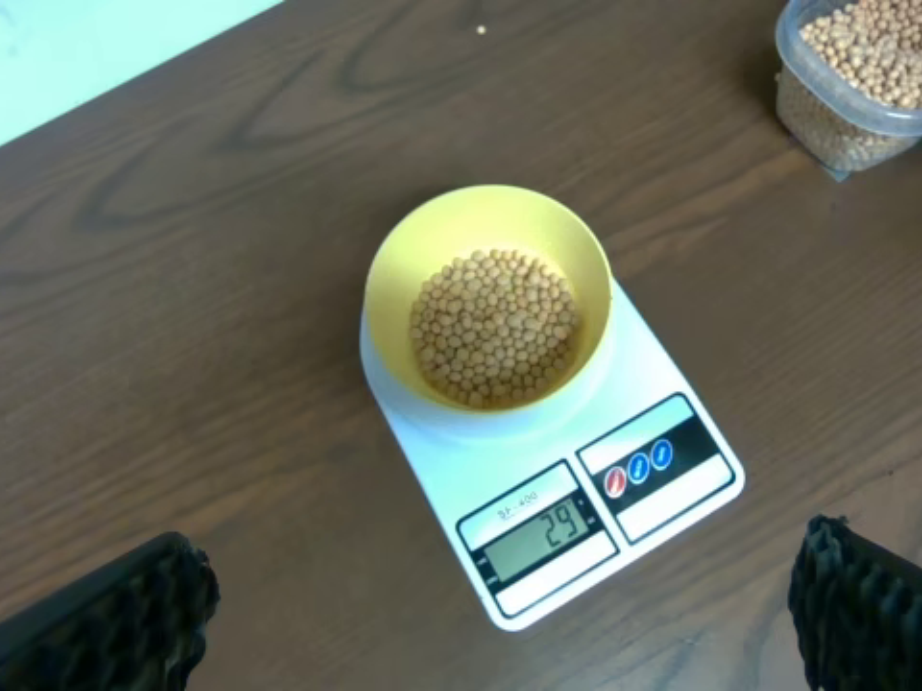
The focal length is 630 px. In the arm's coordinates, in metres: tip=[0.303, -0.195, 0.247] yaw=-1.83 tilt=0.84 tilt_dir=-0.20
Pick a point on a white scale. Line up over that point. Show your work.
White scale: pixel (559, 498)
Going straight down, the gripper lands at: (527, 589)
Gap right in the picture ≈ 0.017 m
Gap up in the picture ≈ 0.045 m
Picture right, in the arm's axes = (cos(yaw), sin(yaw)) = (cos(-1.83), sin(-1.83)) = (-0.256, -0.967)
Picture up, in the arm's axes = (-sin(yaw), cos(yaw)) = (0.967, -0.256)
Move = gap right × picture right + gap up × picture up = 0.017 × (-0.256, -0.967) + 0.045 × (0.967, -0.256) = (0.039, -0.028) m
Target = tip + move = (0.303, -0.195) + (0.039, -0.028) = (0.342, -0.223) m
Length of the move = √(0.039² + (-0.028)²) = 0.048 m
Lined up before moving (within 0.02 m)? 0.048 ≥ 0.02, so no
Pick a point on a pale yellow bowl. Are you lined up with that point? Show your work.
Pale yellow bowl: pixel (490, 217)
Going straight down, the gripper lands at: (527, 589)
Gap right in the picture ≈ -0.019 m
Gap up in the picture ≈ 0.184 m
Picture right, in the arm's axes = (cos(yaw), sin(yaw)) = (cos(-1.83), sin(-1.83)) = (-0.256, -0.967)
Picture up, in the arm's axes = (-sin(yaw), cos(yaw)) = (0.967, -0.256)
Move = gap right × picture right + gap up × picture up = -0.019 × (-0.256, -0.967) + 0.184 × (0.967, -0.256) = (0.183, -0.029) m
Target = tip + move = (0.303, -0.195) + (0.183, -0.029) = (0.486, -0.224) m
Length of the move = √(0.183² + (-0.029)²) = 0.185 m
Lined up (within 0.02 m)? 0.185 ≥ 0.02, so no
